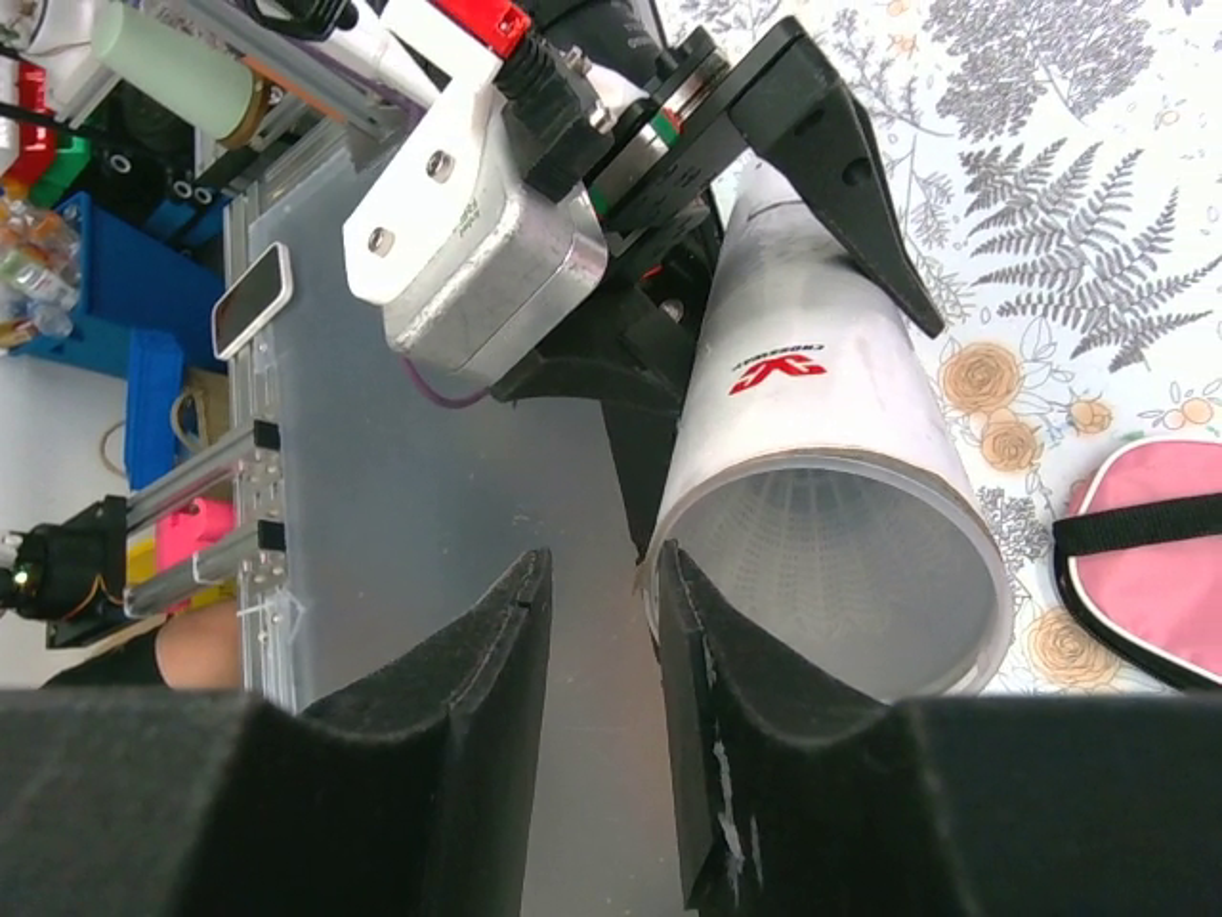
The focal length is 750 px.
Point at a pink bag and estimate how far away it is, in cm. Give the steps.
Location: (1138, 535)
Edge pixels: (1137, 442), (1137, 665)
Span in pixels = 665 - 442 = 223 px
Actual span ~ 10.3 cm
Distance = focal length * actual span / span in pixels = 750 * 10.3 / 223 = 34.6 cm
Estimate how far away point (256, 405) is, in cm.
80.5
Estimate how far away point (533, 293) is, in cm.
13.8
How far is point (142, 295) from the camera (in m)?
2.031
